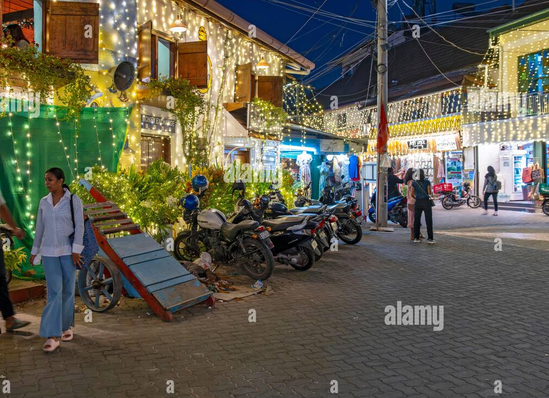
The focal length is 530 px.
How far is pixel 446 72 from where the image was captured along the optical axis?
31.9m

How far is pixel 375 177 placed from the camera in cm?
1776

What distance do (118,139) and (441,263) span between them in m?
6.41

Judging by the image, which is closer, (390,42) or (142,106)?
(142,106)

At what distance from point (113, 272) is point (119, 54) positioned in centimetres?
592

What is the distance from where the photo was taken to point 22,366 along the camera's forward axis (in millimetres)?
4830

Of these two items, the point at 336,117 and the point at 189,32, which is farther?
the point at 336,117

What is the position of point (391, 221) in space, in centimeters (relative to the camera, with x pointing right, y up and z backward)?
(381, -72, -1758)

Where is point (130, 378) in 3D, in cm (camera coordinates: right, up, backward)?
(-124, -154, -455)

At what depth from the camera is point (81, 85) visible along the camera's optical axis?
860cm

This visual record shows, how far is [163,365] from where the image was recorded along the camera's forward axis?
488cm

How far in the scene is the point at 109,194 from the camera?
865 cm

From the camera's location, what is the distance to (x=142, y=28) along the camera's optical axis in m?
11.4

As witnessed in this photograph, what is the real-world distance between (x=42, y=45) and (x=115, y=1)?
6.82ft

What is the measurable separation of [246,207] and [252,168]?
7223mm

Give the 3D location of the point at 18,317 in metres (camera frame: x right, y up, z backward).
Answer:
(-3.16, -1.46, -6.46)

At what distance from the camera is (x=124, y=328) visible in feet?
20.0

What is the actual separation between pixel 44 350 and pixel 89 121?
14.2ft

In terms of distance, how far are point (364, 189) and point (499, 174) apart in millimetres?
12085

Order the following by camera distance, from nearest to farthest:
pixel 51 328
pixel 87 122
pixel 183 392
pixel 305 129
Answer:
pixel 183 392 < pixel 51 328 < pixel 87 122 < pixel 305 129

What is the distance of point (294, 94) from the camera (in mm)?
22400

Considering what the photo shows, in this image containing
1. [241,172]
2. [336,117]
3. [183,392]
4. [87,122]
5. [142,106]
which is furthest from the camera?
[336,117]

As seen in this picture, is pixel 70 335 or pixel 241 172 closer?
pixel 70 335
